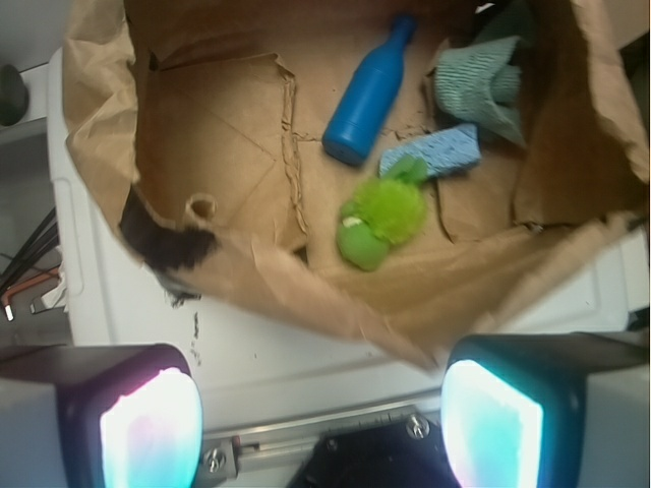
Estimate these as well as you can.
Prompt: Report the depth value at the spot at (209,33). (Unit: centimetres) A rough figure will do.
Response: 24 centimetres

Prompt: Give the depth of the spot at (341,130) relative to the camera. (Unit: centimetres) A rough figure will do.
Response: 22 centimetres

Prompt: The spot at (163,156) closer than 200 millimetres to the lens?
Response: no

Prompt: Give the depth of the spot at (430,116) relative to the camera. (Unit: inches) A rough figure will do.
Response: 10 inches

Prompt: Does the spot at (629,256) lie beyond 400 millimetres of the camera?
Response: no

